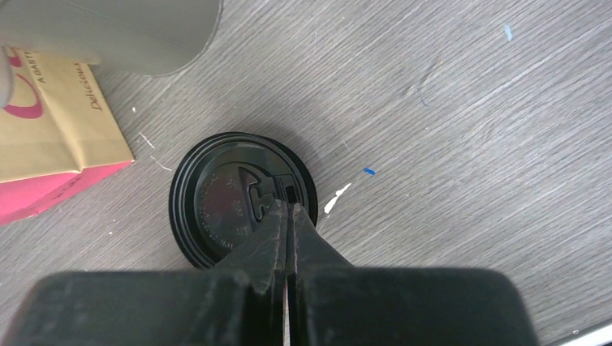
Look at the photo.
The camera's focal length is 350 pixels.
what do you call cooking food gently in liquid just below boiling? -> simmering
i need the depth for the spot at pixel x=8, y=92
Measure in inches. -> Approx. 7.4 in.
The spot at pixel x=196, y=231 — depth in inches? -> Approx. 8.9 in.
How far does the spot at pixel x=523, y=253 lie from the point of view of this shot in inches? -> Approx. 8.7 in.
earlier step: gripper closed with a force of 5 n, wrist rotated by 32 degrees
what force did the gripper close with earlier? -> it closed with a force of 5 n.
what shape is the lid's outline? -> round
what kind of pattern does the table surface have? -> streaky wood grain
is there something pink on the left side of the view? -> yes, there is
